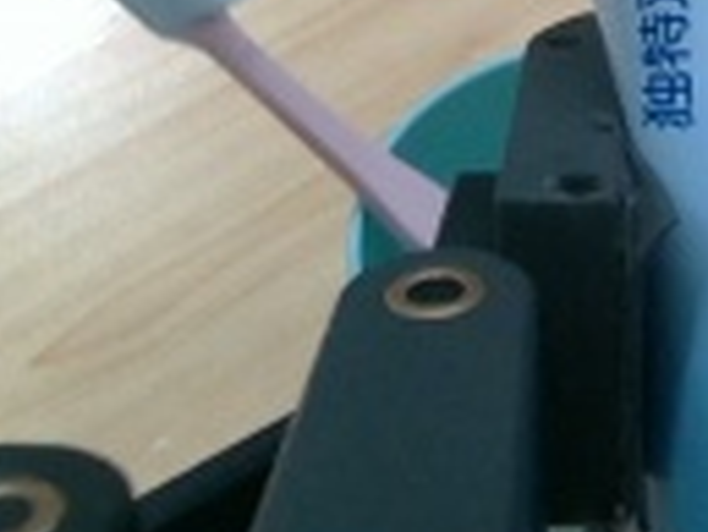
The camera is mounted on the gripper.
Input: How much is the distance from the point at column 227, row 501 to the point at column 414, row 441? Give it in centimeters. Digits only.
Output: 1.7
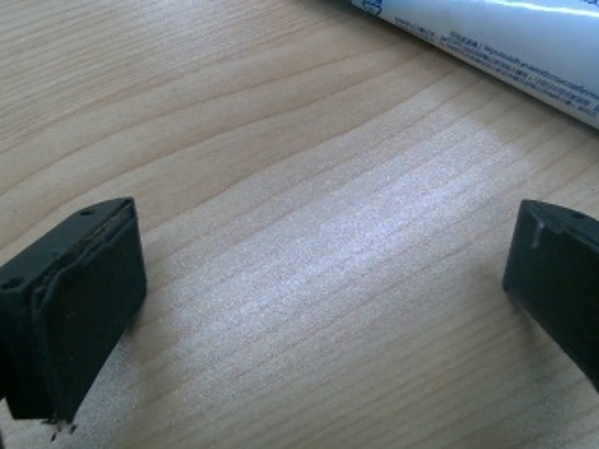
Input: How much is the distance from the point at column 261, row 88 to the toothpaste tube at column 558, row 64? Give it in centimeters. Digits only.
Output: 8.4
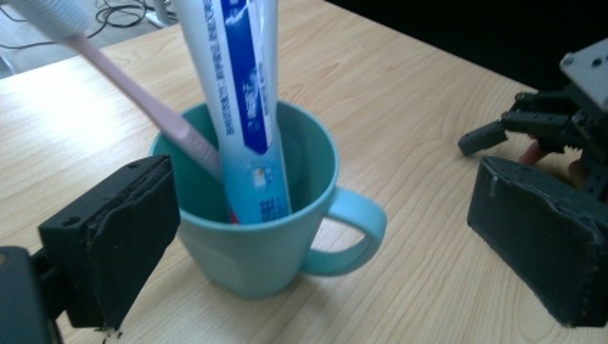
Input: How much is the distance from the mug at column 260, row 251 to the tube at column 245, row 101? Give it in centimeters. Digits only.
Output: 6.7
